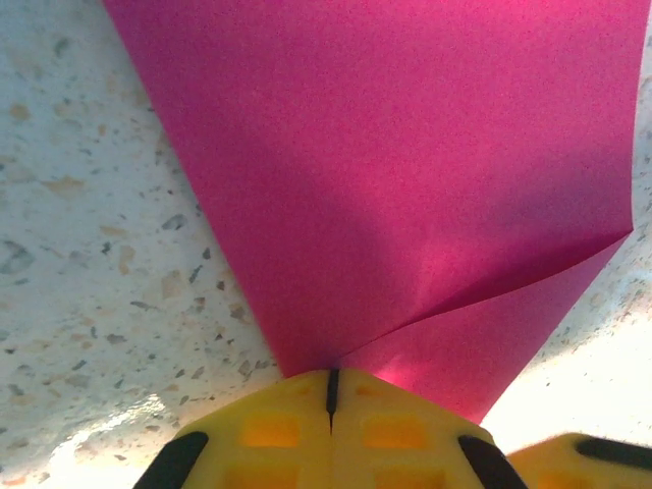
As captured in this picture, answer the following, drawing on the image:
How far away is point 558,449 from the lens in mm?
89

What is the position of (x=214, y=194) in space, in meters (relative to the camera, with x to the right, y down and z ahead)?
(-0.017, -0.008, 0.061)

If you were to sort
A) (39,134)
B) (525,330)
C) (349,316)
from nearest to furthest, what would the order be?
(39,134)
(349,316)
(525,330)

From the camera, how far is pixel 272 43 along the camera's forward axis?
5.5 cm

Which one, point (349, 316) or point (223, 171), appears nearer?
point (223, 171)

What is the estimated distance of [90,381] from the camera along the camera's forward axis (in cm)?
6.8

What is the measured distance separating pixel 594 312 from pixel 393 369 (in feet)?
0.264

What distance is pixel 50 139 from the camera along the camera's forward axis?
50mm

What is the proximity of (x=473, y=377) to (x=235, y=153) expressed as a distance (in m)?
0.091

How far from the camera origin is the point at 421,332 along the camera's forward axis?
9.6cm

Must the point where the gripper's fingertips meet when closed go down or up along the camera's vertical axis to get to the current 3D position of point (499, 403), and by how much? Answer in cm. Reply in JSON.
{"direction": "down", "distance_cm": 2.0}

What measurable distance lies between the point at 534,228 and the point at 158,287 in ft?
0.281

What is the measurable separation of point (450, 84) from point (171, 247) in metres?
0.055

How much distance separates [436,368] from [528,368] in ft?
0.156

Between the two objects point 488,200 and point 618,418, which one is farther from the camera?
point 618,418

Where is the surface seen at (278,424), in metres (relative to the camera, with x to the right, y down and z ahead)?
(-0.008, 0.032, 0.071)

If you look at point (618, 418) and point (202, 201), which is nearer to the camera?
point (202, 201)

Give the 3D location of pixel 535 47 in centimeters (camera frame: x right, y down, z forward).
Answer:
(3.9, -3.6, 7.2)

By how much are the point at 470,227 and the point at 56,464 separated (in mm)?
95

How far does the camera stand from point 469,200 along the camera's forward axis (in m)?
0.084

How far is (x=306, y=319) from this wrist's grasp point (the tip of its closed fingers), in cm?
2.3

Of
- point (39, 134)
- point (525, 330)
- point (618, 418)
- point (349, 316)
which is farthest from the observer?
point (618, 418)

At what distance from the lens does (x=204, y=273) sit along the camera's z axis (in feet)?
0.220

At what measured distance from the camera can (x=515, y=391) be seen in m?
0.135

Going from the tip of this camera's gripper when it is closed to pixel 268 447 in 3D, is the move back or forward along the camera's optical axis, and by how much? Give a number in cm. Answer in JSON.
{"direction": "back", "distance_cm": 3.4}

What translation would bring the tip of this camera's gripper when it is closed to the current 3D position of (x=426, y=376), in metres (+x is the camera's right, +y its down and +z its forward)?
(0.025, 0.000, 0.010)

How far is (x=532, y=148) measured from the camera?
0.276ft
